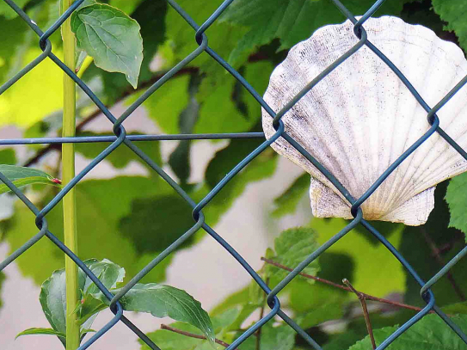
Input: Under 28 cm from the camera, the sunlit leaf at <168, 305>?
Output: No
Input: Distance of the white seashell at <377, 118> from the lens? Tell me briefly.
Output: Roughly 54.1 cm from the viewpoint.
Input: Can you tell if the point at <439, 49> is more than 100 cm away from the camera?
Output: No
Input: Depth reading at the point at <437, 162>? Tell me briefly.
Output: I'd say 54.8 cm.
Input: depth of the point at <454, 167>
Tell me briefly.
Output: I'd say 55.1 cm.
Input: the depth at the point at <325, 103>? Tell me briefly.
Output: About 53.8 cm.
